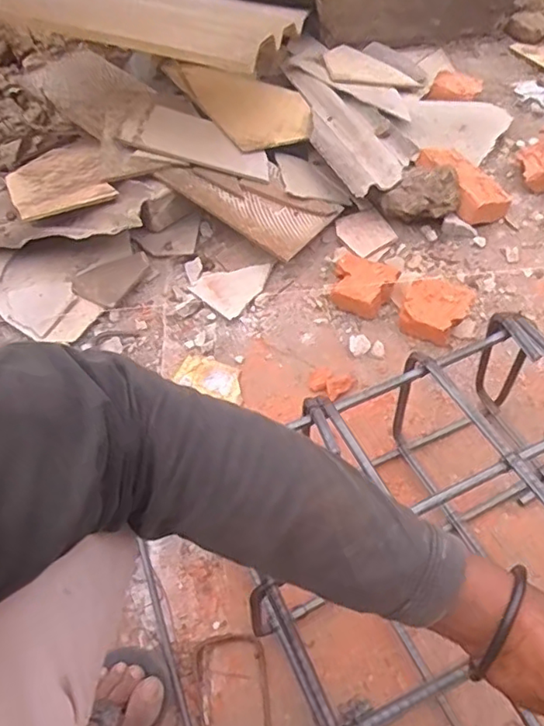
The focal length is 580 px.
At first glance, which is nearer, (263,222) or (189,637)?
(189,637)

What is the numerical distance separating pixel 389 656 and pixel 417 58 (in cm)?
112.0

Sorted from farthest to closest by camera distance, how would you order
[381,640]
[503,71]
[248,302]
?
[503,71] > [248,302] > [381,640]

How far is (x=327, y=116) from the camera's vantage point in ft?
3.402

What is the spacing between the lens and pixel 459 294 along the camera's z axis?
81.4 centimetres

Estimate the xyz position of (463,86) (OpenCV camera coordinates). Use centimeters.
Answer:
(36.3, -52.4, 108.0)

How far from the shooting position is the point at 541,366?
791 millimetres

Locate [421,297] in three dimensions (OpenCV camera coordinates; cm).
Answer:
(21.1, -9.3, 81.8)

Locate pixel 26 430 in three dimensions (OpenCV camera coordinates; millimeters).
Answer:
(-107, 29, 252)

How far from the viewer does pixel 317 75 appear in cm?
112.2

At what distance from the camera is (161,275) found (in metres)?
0.924

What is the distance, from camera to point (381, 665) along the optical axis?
61.8cm

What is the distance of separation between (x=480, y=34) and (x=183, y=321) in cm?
91.4

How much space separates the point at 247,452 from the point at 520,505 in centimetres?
50.4

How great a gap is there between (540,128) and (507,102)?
0.087 metres

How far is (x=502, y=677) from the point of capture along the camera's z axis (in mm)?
311

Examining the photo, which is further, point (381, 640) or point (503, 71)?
point (503, 71)

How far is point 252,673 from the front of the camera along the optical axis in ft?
2.017

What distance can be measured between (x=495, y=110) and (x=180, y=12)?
2.035ft

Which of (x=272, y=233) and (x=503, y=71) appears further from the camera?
(x=503, y=71)

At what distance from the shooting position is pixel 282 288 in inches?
35.39

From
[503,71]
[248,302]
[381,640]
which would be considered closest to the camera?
[381,640]

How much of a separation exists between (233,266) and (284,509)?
66.0cm
